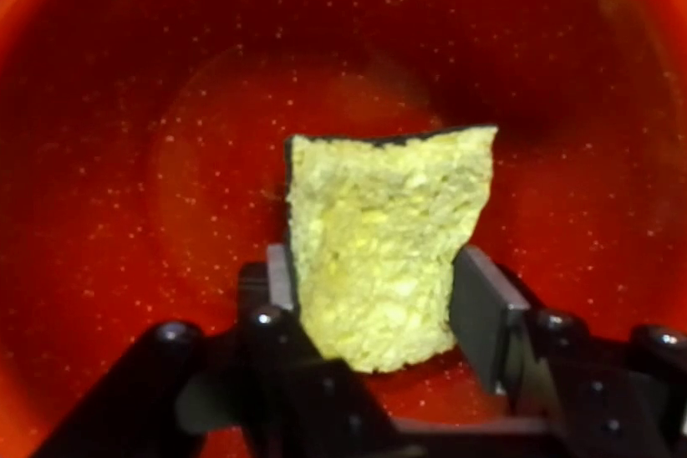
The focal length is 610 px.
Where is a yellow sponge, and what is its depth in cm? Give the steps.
Position in the image: (390, 241)
Edge pixels: (390, 140), (400, 369)
Size in the image = √((400 - 390)² + (369 - 140)²) = 229 px
Physical size ≈ 6.2 cm
Distance = focal length · physical size / size in the image = 610 · 6.2 / 229 = 16.5 cm
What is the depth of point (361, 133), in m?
0.175
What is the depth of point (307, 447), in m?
0.088
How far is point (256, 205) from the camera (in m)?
0.182
